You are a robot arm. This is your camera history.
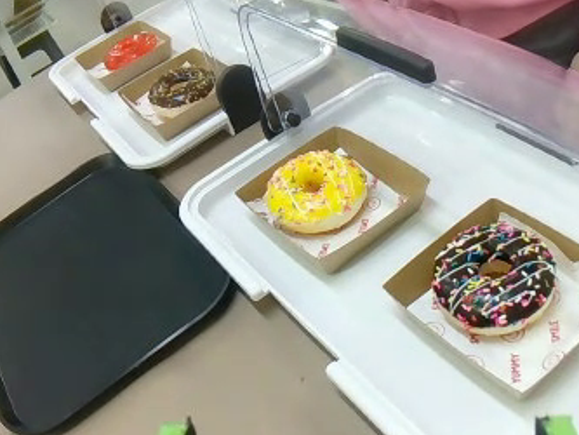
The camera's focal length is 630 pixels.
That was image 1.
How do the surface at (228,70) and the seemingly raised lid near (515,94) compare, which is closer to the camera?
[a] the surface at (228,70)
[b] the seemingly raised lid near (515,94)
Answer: b
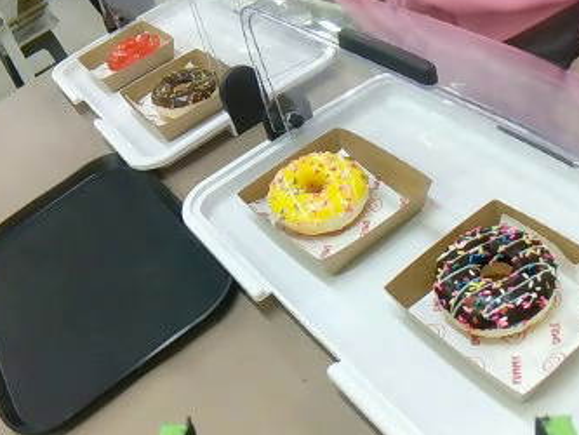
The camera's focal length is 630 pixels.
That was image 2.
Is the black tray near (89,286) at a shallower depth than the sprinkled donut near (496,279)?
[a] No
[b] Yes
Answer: a
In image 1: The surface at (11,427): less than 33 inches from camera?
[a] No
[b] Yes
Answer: b
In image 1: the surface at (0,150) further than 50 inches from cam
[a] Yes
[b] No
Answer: b
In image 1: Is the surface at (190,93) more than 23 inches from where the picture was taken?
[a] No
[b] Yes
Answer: b
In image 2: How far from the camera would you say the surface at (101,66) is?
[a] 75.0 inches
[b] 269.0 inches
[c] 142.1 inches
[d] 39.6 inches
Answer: d
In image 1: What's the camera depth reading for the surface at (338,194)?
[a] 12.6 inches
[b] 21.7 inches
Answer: b
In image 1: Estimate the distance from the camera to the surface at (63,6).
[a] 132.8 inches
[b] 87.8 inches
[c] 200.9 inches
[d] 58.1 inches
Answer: a
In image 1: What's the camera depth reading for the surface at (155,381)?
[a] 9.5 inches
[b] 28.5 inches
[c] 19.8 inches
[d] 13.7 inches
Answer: c
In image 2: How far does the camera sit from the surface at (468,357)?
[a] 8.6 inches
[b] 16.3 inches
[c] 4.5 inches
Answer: b
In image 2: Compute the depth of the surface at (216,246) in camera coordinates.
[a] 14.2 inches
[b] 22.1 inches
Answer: b
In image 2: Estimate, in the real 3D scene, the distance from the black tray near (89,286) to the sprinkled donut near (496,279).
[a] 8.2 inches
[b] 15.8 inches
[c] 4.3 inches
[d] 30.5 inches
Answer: b
